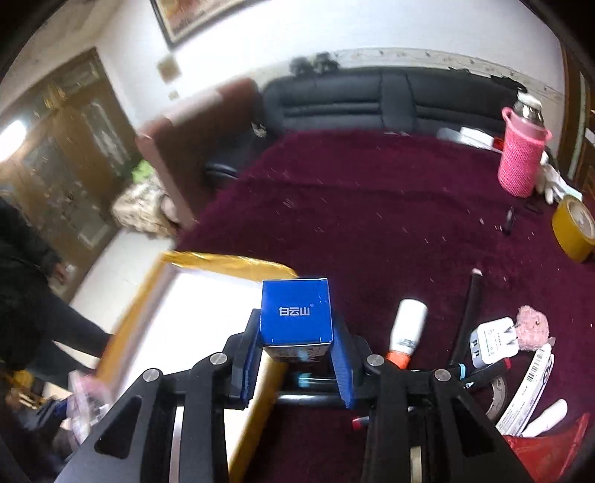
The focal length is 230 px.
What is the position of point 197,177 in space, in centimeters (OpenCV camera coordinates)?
(-57.4, -46.3, 120.8)

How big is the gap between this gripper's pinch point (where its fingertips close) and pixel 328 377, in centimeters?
9.2

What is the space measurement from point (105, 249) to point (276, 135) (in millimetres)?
2437

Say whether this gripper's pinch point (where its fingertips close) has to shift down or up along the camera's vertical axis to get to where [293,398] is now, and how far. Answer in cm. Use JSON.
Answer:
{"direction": "down", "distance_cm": 8.8}

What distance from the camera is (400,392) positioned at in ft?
0.193

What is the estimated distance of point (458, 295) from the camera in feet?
0.640

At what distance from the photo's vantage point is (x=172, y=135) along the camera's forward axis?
961mm

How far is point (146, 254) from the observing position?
5.640 feet

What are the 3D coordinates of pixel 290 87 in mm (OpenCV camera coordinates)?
(-24, -1044, 1132)

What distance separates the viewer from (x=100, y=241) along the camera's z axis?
2021mm

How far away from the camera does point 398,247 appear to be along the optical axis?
0.255 metres

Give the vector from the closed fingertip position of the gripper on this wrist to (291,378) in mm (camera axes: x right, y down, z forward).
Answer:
(-4, 78, 62)

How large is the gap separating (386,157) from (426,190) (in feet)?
0.411

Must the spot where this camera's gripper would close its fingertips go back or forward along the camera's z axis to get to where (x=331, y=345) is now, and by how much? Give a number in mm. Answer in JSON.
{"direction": "back", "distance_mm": 29}

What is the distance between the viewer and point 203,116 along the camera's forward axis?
108.3 centimetres

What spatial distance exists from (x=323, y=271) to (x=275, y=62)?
1.672 m

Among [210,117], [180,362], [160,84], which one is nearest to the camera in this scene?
[180,362]

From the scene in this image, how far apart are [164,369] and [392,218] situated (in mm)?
352

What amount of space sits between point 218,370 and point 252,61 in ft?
6.213

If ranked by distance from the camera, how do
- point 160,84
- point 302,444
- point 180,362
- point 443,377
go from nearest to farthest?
point 443,377 < point 302,444 < point 180,362 < point 160,84

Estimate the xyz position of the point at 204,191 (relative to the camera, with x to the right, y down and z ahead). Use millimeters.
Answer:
(-552, -396, 1285)

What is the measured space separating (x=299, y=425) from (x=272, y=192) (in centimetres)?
35.6

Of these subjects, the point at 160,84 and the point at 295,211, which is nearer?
the point at 295,211

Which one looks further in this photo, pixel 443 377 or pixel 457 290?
pixel 457 290

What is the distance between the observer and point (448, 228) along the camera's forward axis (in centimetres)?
25.0

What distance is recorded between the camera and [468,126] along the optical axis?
2.624 feet
